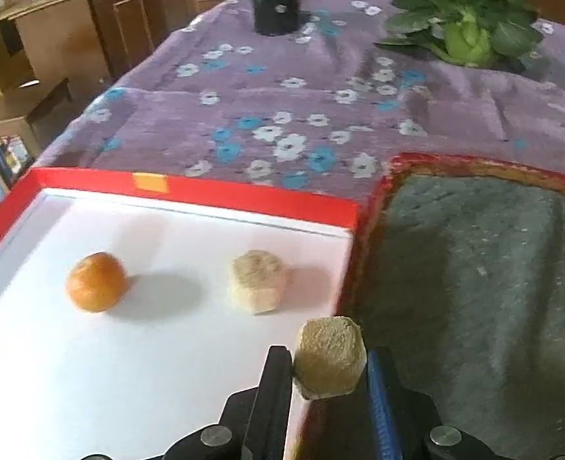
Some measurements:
Depth check: which is nearer the camera, the tan faceted chunk seen at 331,366 or the pale chunk seen at 257,282? The tan faceted chunk
Work out how far the black pot seen at 274,8 is from the camera's viewpoint. Use inches. 17.5 in
Tell me the distance from the viewpoint to the purple floral cloth seen at 299,110. Use inches. 13.3 in
Which is closer to the camera if you compare point 391,239 and point 442,117? Point 391,239
